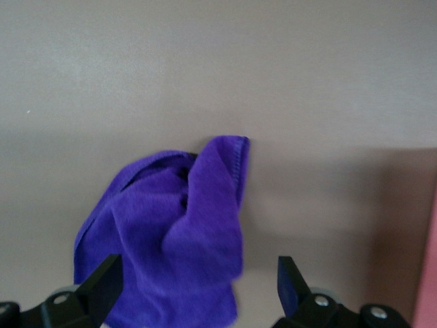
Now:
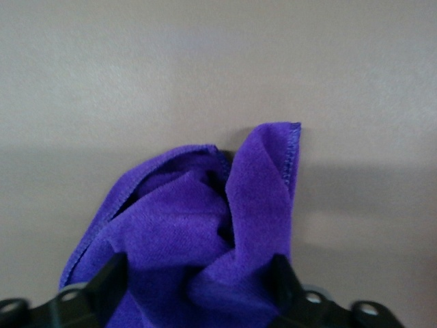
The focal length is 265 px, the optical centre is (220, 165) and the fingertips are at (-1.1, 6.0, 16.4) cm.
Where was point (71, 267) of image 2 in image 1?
[83, 231]
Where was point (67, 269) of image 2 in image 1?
[81, 233]
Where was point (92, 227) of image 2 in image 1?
[100, 202]
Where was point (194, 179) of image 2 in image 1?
[171, 173]
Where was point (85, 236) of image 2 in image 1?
[95, 209]
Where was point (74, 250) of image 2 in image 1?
[86, 218]
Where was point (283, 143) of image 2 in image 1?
[232, 149]
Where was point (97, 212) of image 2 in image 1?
[105, 193]
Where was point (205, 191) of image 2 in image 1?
[178, 181]
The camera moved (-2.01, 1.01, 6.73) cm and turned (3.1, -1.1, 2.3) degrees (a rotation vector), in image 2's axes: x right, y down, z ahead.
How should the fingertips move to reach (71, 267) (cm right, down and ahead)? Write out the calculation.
Same point in image 1: (83, 231)
Lens distortion: small
Corrected for the turn = (83, 231) rotated by (-3.1, 1.1, -2.3) degrees = (90, 251)
Disparity in x = 90 - 71 = 19 px
Pixels from centre = 90 - 220 = -130 px
Depth = (focal length × move right - pixels from centre × move ahead) / disparity = (265 × (-2.01) - (-130) × 6.73) / 19 = (-532.65 - (-874.9)) / 19 = 342.25 / 19 = 18.0 cm
Right of the camera = (x - centre x) × depth / focal length = (71 - 220) × 18.0 / 265 = -10.1 cm
Down from the camera = (y - centre y) × depth / focal length = (267 - 165) × 18.0 / 265 = 6.9 cm
From the fingertips = (right, down, depth) - fingertips = (-10.1, 6.9, 18.0) - (-1.1, 6.0, 16.4) = (-9.0, 0.9, 1.6) cm
Between the fingers? no
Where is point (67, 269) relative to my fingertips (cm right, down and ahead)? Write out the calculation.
Same point in image 1: (81, 233)
Lens distortion: small
Corrected for the turn = (81, 233) rotated by (-3.1, 1.1, -2.3) degrees = (88, 253)
Disparity in x = 88 - 67 = 21 px
Pixels from centre = 88 - 220 = -132 px
Depth = (focal length × move right - pixels from centre × move ahead) / disparity = (265 × (-2.01) - (-132) × 6.73) / 21 = (-532.65 - (-888.36)) / 21 = 355.71 / 21 = 16.9 cm
Right of the camera = (x - centre x) × depth / focal length = (67 - 220) × 16.9 / 265 = -9.8 cm
Down from the camera = (y - centre y) × depth / focal length = (269 - 165) × 16.9 / 265 = 6.6 cm
From the fingertips = (right, down, depth) - fingertips = (-9.8, 6.6, 16.9) - (-1.1, 6.0, 16.4) = (-8.7, 0.6, 0.5) cm
Between the fingers? no
